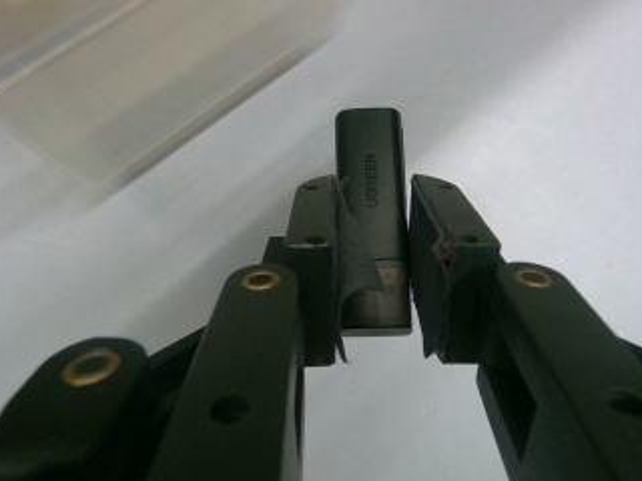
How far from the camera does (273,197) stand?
176 millimetres

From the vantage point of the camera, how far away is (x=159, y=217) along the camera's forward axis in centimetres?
17.4

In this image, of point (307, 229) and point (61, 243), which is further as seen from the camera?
point (61, 243)

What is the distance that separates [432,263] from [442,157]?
0.106m

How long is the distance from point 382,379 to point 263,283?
97 millimetres

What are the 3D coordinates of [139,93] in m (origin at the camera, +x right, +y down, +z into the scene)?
(-0.076, -0.062, 0.189)

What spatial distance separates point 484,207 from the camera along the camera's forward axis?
17.5 cm

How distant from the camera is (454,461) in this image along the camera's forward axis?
0.149 meters

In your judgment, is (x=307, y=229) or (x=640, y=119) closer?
(x=307, y=229)

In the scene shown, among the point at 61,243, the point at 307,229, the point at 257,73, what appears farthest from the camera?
the point at 257,73

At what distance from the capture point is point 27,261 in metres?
0.169

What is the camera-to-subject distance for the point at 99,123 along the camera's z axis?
184mm

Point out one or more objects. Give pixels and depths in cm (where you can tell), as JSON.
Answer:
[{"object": "clear drawer", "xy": [115, 69]}, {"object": "small black adapter", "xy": [372, 189], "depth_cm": 10.5}]

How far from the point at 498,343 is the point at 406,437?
0.093 metres

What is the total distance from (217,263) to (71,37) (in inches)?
4.81

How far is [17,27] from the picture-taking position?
0.647 feet

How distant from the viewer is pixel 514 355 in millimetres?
64

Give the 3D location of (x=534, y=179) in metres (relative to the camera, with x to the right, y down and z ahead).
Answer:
(0.091, -0.026, 0.179)
